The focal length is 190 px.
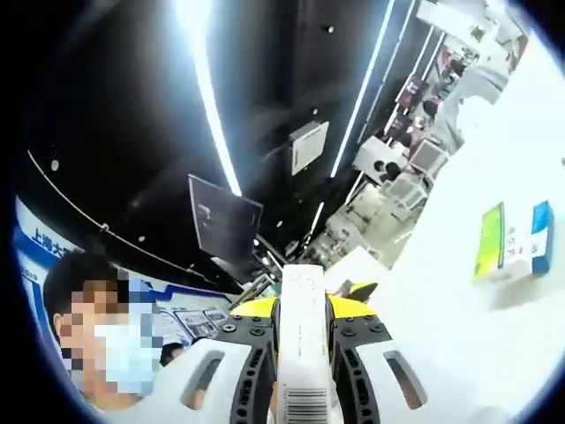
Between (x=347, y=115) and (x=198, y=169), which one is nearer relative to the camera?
(x=198, y=169)

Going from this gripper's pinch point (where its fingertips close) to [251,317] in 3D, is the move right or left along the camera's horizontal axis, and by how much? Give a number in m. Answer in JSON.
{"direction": "left", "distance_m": 0.035}

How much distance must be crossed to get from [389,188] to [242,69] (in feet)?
8.442

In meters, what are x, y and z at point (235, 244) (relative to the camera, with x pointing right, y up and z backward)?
(-0.338, -0.148, -0.935)

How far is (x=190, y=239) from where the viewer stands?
2651 mm

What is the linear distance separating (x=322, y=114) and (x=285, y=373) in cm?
350.7

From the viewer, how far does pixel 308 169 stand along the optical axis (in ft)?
13.114

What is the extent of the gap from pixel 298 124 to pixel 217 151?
151.9 cm

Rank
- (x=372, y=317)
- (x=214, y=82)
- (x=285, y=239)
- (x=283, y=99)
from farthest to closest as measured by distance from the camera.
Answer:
(x=285, y=239) → (x=283, y=99) → (x=214, y=82) → (x=372, y=317)

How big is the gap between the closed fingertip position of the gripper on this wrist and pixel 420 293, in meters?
0.312

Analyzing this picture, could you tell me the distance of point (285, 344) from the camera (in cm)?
7.7

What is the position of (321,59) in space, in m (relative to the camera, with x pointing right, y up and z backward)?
(0.317, 2.279, -2.019)

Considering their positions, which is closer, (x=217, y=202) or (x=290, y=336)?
(x=290, y=336)

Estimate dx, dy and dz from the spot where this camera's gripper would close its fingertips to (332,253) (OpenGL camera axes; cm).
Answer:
(87.3, -95.6, -487.3)

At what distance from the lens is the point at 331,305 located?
9.4cm

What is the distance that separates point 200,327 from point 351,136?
5.040 m

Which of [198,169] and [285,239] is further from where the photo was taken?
[285,239]

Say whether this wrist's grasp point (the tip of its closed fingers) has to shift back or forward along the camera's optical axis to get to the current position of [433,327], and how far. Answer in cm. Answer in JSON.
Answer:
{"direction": "forward", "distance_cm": 6.5}

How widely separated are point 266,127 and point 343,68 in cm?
176.9

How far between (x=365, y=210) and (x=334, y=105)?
2.800 metres

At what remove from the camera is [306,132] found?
299.6 centimetres

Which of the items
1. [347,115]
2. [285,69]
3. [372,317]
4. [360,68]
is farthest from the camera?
[347,115]

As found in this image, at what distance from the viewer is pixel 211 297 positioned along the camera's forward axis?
11.259 ft

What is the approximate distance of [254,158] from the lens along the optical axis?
8.782ft

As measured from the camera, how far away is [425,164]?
196.6cm

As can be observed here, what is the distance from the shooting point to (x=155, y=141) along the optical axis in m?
1.358

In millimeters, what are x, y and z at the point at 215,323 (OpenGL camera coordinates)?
(-1494, -1916, -2692)
